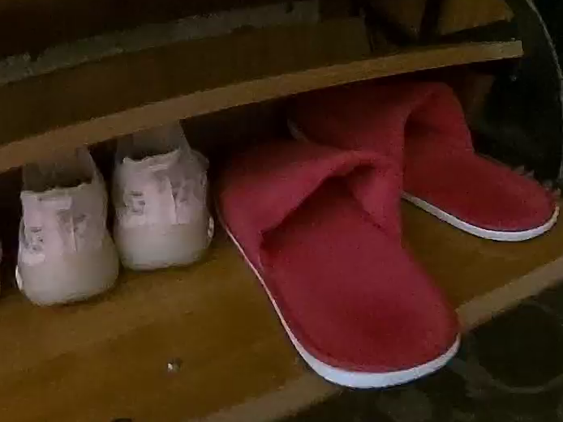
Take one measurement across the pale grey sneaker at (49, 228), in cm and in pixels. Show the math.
True span ~ 5.6 cm
Endpoints: (19, 234), (106, 219)
Apparent span = sqrt((106 - 19)**2 + (234 - 219)**2) = 88 px
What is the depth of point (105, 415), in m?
0.290
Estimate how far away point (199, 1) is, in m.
0.443
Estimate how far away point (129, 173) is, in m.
0.371
